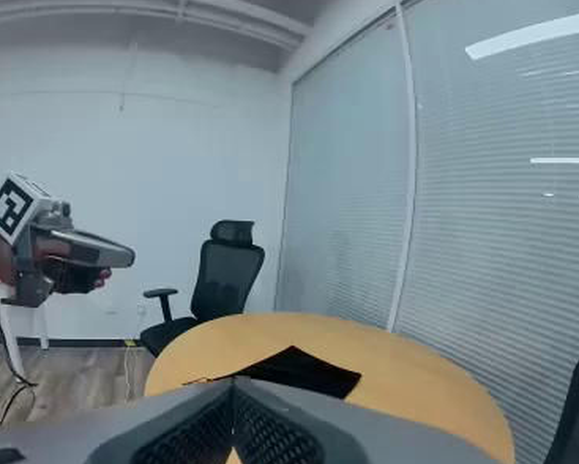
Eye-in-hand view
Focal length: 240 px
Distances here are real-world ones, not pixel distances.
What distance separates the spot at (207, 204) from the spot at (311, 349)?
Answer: 5ft
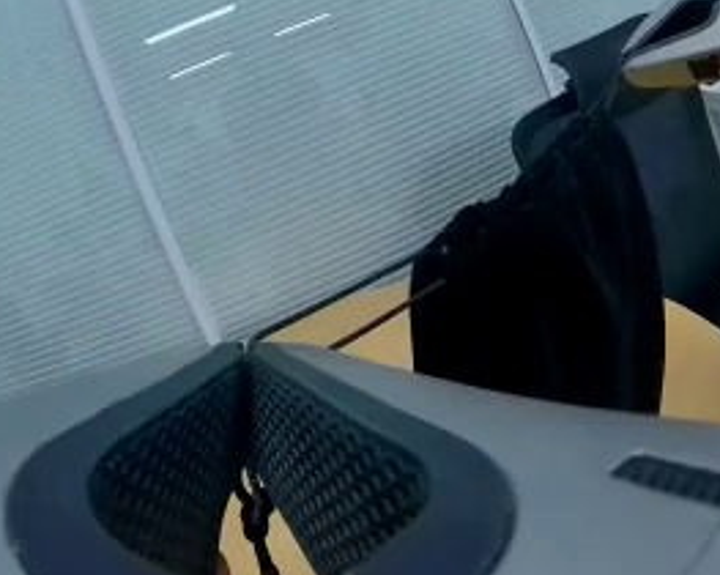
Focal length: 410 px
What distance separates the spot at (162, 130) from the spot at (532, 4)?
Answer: 3ft
